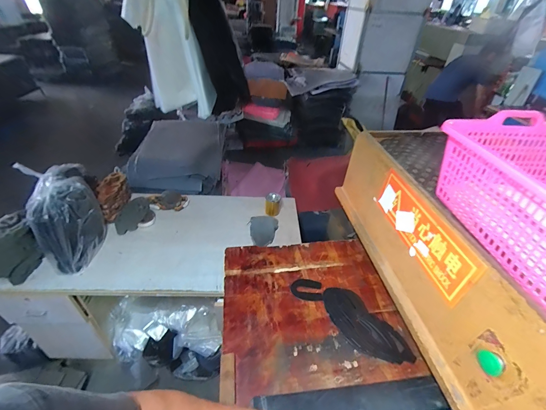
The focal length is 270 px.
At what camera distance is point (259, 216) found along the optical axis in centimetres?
124.8

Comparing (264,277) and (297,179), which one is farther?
(297,179)

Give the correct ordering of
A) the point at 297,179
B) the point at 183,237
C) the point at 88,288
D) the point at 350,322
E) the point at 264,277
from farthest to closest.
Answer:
the point at 297,179
the point at 183,237
the point at 88,288
the point at 264,277
the point at 350,322

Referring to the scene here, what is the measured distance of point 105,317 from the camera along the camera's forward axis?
4.058ft

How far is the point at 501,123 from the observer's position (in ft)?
1.918

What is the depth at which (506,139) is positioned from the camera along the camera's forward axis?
0.605m

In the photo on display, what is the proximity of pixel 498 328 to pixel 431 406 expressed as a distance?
0.890ft

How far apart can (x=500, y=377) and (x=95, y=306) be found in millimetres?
1420

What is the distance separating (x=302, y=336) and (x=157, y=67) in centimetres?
90.6

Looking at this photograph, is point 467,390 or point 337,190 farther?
point 337,190

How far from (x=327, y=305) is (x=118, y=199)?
1.001 meters

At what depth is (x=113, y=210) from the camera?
119.4cm

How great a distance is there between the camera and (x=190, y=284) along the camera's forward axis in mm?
969

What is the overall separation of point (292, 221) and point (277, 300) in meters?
0.518

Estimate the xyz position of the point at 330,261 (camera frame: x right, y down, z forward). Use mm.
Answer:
(194, 190, 915)

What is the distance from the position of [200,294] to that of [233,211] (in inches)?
16.60

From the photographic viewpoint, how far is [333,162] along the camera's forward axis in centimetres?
206.8

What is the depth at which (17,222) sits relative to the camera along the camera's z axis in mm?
967

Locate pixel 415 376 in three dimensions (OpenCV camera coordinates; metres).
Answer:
(0.341, 0.409, 0.647)

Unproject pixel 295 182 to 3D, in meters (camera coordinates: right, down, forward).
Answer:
(0.179, -0.179, 2.194)

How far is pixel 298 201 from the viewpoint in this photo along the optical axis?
2.059 metres

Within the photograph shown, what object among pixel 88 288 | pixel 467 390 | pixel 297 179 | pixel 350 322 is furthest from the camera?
pixel 297 179

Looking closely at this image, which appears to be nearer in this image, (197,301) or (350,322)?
(350,322)
